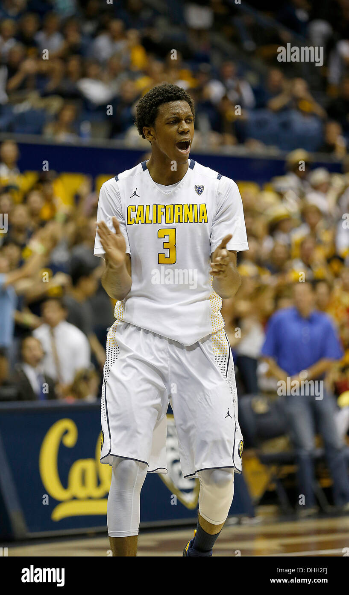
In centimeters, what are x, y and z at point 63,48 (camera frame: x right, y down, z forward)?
(-185, -413, 2842)

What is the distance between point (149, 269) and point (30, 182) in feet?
52.5

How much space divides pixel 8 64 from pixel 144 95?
17.2 metres

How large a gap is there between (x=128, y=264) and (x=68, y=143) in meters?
16.5

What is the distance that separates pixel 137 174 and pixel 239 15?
28912 millimetres

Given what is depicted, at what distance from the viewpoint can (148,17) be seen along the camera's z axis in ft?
115

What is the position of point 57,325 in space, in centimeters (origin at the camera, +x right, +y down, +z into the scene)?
(-124, 29, 1809)

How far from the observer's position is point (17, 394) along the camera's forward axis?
16156 millimetres

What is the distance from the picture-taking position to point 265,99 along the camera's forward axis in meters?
33.9

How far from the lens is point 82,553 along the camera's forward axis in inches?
512

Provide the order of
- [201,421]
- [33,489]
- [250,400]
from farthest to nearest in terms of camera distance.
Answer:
[250,400]
[33,489]
[201,421]

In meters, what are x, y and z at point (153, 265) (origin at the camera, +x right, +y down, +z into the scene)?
(-0.11, -0.17, 9.05)

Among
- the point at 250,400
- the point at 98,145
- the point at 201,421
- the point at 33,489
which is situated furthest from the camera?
the point at 98,145

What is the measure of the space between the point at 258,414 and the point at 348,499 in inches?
53.0

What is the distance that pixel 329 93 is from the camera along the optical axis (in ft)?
120

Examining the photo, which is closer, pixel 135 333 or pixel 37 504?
pixel 135 333

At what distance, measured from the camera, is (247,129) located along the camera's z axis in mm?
31328

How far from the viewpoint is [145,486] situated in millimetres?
15891

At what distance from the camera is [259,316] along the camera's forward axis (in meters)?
20.5

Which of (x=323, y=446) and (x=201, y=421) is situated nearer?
(x=201, y=421)

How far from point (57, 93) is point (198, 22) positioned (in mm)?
10172

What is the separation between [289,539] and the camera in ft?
47.6

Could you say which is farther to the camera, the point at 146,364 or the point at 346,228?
the point at 346,228
